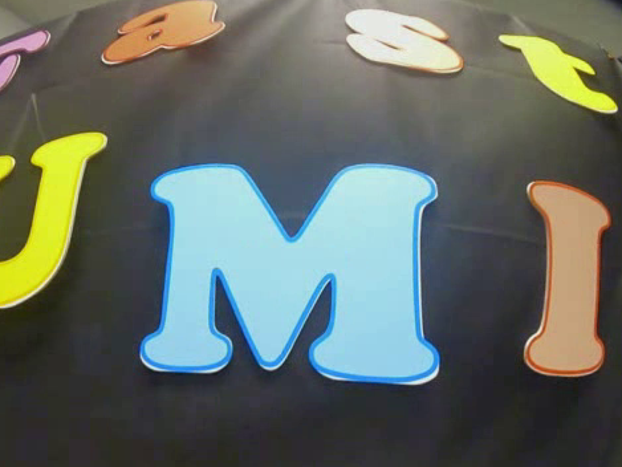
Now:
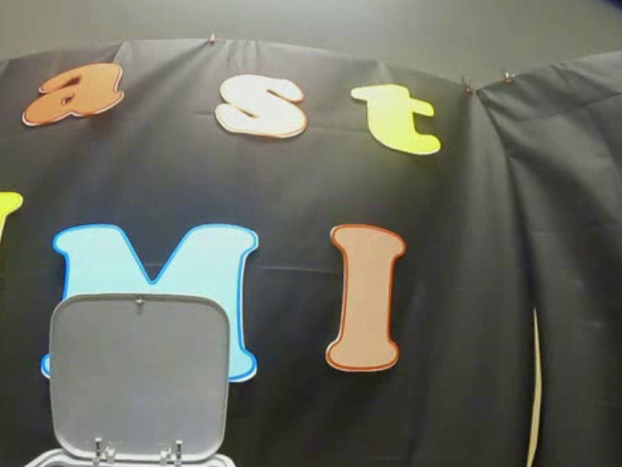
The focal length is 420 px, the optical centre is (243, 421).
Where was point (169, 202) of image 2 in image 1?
[303, 139]
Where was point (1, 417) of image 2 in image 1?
[92, 414]
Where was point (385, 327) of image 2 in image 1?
[592, 318]
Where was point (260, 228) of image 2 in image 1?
[436, 174]
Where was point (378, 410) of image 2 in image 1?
[572, 429]
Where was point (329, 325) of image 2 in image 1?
[529, 311]
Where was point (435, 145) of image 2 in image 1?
[610, 104]
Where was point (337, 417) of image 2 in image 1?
[525, 435]
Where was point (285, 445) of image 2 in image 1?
[461, 466]
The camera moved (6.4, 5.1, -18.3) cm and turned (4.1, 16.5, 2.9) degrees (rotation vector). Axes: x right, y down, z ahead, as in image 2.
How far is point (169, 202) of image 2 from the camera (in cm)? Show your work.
Same point in image 1: (303, 139)
Lens distortion: too large to triangulate
Estimated depth ≈ 62.1 cm
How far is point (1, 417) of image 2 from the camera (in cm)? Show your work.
Same point in image 1: (92, 414)
Lens distortion: too large to triangulate
Estimated depth ≈ 64.1 cm
